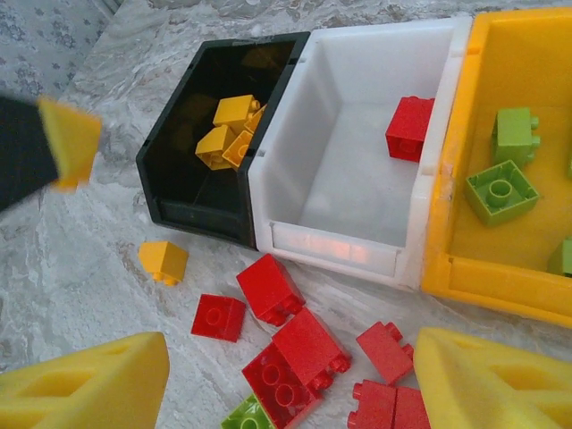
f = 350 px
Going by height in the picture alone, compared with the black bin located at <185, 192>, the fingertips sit lower.
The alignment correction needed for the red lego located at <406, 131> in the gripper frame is 4 inches to the right and 1 inch up.
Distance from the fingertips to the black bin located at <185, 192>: 11 inches.
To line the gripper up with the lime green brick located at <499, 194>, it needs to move 6 inches to the right.
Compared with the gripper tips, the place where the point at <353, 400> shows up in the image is lower.
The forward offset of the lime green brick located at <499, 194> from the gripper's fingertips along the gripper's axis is 6 inches.
